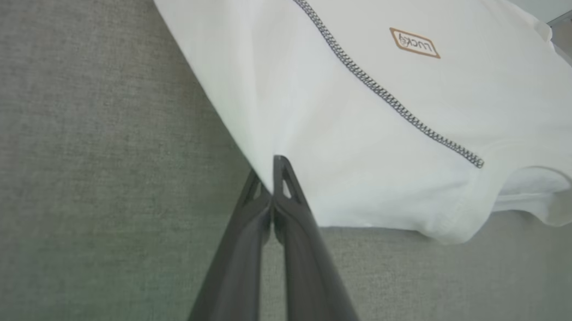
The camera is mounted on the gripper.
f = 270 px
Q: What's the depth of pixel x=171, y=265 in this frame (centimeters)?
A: I'd estimate 12 centimeters.
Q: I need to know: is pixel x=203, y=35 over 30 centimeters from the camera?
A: nope
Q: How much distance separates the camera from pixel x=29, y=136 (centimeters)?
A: Looks like 10 centimeters.
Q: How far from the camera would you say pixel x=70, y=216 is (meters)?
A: Estimated at 0.11 meters.
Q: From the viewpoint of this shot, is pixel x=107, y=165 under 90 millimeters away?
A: nope
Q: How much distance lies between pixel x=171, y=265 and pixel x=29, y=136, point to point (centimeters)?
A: Looks like 9 centimeters.
